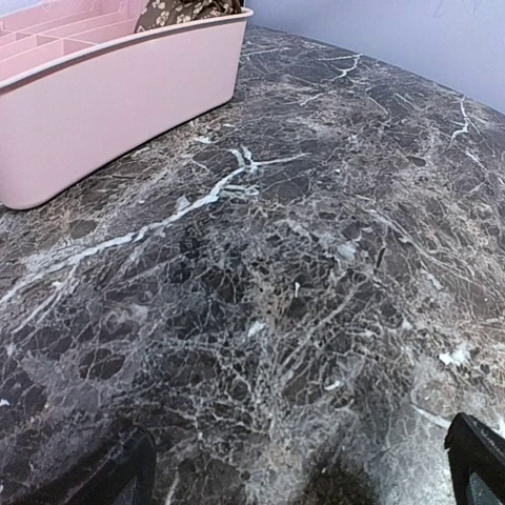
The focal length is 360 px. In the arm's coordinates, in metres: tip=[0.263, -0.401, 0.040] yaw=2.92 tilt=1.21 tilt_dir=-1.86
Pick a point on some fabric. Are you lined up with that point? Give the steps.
Fabric: pixel (170, 16)
Going straight down, the gripper lands at: (287, 465)
Gap right in the image ≈ -0.103 m
Gap up in the image ≈ 0.247 m
Image right, in the arm's axes = (cos(yaw), sin(yaw)) = (cos(2.92), sin(2.92)) = (-0.976, 0.220)
Image up, in the arm's axes = (-sin(yaw), cos(yaw)) = (-0.220, -0.976)
Move = gap right × image right + gap up × image up = -0.103 × (-0.976, 0.220) + 0.247 × (-0.220, -0.976) = (0.046, -0.264) m
Goal = tip + move = (0.263, -0.401) + (0.046, -0.264) = (0.309, -0.665) m
Distance to move = √(0.046² + (-0.264)²) = 0.268 m
Lined up (within 0.02 m)? 0.268 ≥ 0.02, so no
